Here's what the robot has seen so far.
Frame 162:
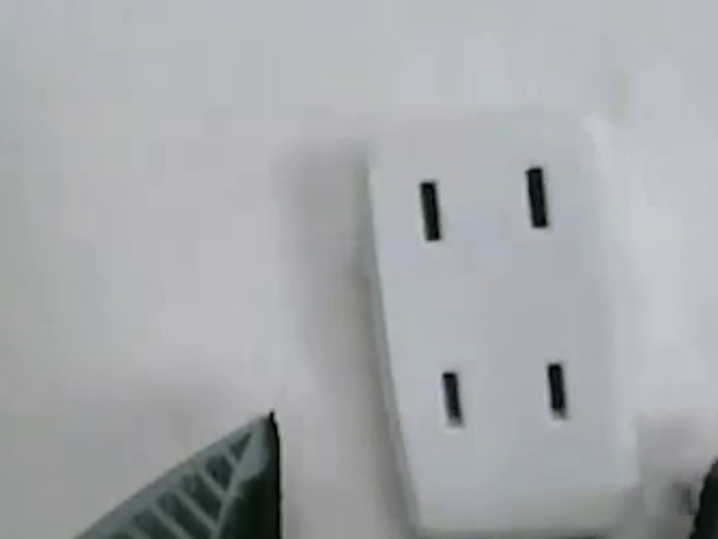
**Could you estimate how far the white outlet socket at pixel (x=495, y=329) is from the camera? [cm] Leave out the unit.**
13.1

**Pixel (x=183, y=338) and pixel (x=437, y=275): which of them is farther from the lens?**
pixel (x=183, y=338)

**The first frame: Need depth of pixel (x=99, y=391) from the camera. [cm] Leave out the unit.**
15.7

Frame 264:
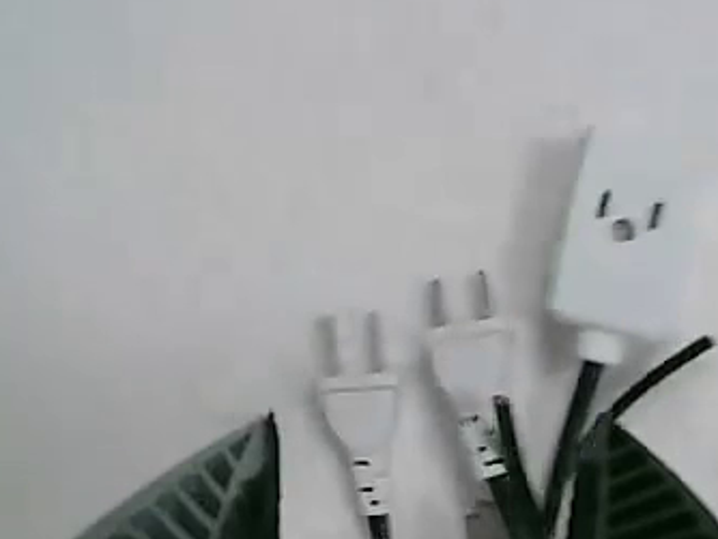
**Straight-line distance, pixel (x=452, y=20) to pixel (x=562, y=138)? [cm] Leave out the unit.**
4.5

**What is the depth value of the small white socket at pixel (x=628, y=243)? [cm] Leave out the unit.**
24.5

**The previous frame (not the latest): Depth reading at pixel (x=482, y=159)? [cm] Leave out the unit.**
13.0

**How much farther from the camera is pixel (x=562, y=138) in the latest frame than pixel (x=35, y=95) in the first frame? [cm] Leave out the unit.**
10.0

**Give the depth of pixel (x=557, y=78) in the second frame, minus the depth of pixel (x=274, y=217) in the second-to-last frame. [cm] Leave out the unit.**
11.0

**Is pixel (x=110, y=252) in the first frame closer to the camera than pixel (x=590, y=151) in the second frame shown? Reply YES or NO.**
YES

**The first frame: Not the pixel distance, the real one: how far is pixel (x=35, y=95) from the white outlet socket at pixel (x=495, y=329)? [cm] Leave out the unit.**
8.3

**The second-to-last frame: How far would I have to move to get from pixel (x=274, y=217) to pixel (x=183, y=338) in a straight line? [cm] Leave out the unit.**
2.4

